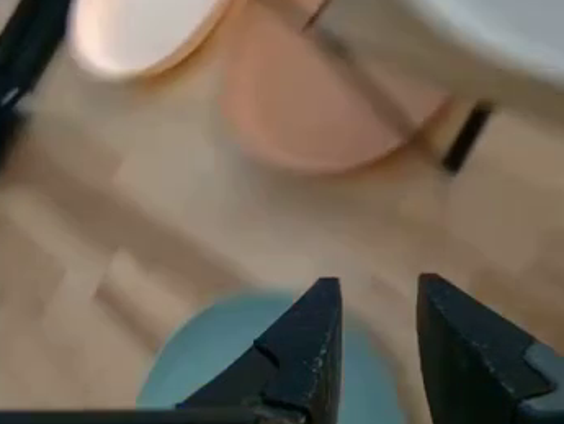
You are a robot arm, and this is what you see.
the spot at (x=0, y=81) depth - 54.3 cm
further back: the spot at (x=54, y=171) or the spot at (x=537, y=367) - The spot at (x=54, y=171)
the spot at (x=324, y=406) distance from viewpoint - 7.0 cm
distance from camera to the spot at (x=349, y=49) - 18.0 cm
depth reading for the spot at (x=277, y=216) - 35.6 cm
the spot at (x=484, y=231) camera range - 28.2 cm
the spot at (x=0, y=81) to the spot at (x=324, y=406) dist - 57.1 cm
